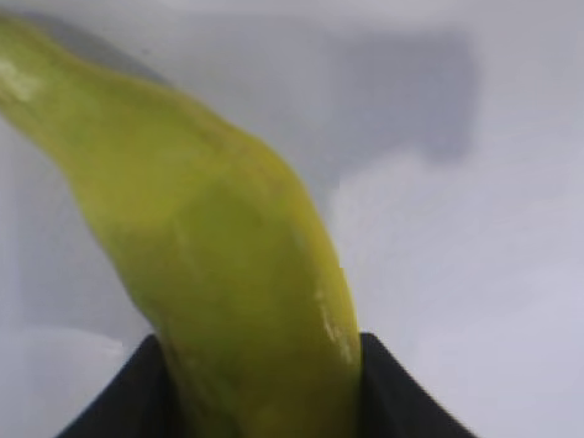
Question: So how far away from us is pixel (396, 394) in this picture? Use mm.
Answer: 92 mm.

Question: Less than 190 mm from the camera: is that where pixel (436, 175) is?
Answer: Yes.

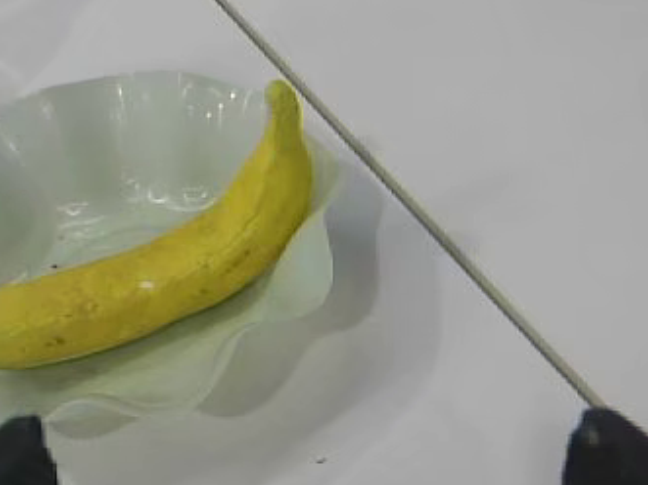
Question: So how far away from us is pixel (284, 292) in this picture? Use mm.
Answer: 449 mm.

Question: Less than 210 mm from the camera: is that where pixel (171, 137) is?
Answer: No.

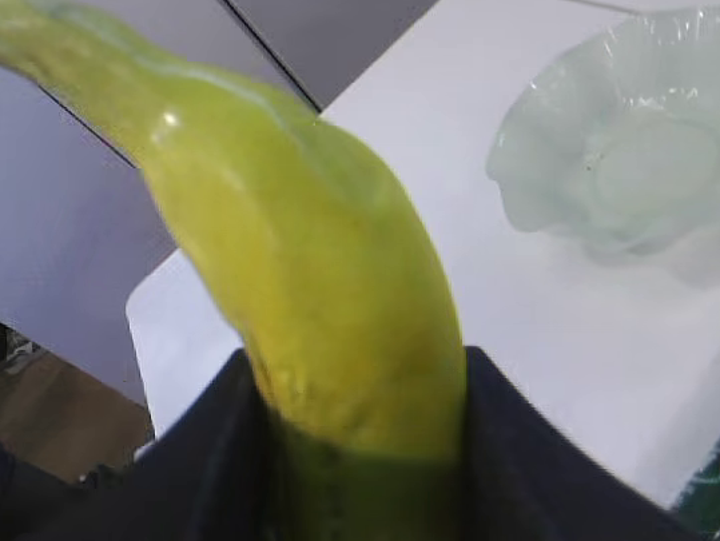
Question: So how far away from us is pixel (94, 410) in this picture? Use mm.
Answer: 2514 mm.

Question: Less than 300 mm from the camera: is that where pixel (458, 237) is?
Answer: No.

